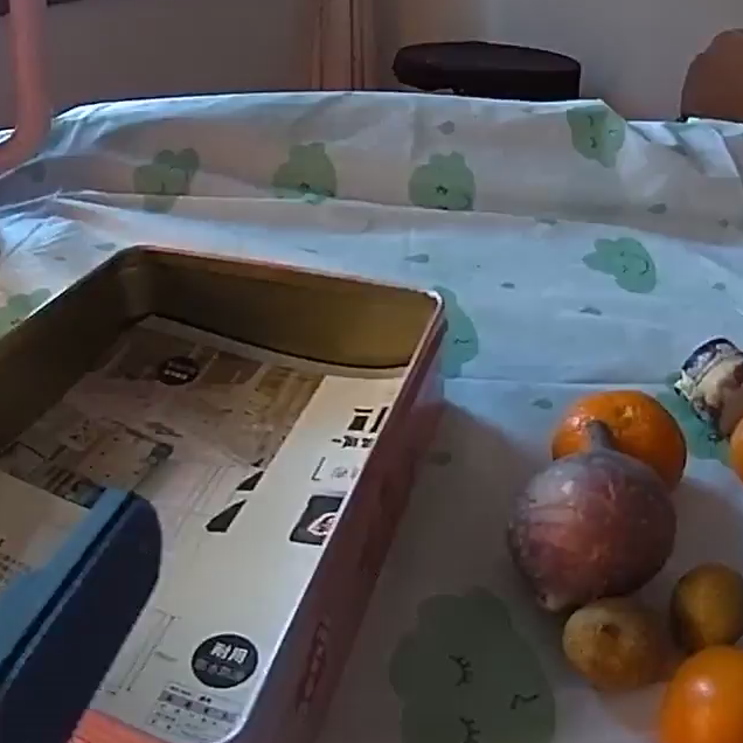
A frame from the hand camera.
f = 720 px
Question: If you use the small orange at pixel column 722, row 724 as a reference, is the fruit at pixel column 592, row 525 on the left or the right in the photo?
Options: left | right
Answer: left

Question: Is the fruit at pixel column 592, row 525 too wide to go between the gripper's fingers at their full opening of 3 centimeters?
Options: Yes | No
Answer: Yes

Question: Within the camera frame, is the small orange at pixel column 722, row 724 situated up or down from the fruit at pixel column 592, row 525?
Options: up | down
Answer: down

